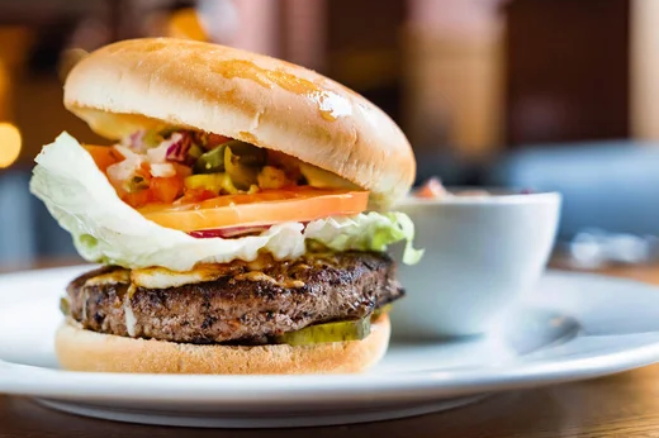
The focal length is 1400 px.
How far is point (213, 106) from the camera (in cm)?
43.8
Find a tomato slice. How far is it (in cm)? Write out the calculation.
Pixel: (257, 209)
Edges: (146, 217), (366, 199)
Apparent size = sqrt((366 - 146)**2 + (217 - 199)**2) = 221 px
Actual size ~ 7.2 cm
Distance = focal length * actual size / apparent size = 1400 * 7.2 / 221 = 45.6 cm
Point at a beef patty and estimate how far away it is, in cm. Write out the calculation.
Pixel: (237, 300)
Edges: (70, 313), (399, 285)
Apparent size = sqrt((399 - 70)**2 + (313 - 285)**2) = 330 px
Actual size ~ 10.6 cm
Distance = focal length * actual size / apparent size = 1400 * 10.6 / 330 = 45.0 cm
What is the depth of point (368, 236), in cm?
48.1
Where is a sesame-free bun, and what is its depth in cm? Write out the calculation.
Pixel: (242, 106)
Edges: (75, 66), (409, 147)
Apparent size = sqrt((409 - 75)**2 + (147 - 66)**2) = 344 px
Actual size ~ 11.1 cm
Distance = focal length * actual size / apparent size = 1400 * 11.1 / 344 = 45.2 cm
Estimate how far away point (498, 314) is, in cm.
54.8
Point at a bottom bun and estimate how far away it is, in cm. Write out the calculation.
Pixel: (214, 356)
Edges: (57, 353), (382, 356)
Apparent size = sqrt((382 - 57)**2 + (356 - 353)**2) = 325 px
Actual size ~ 10.4 cm
Distance = focal length * actual size / apparent size = 1400 * 10.4 / 325 = 44.8 cm
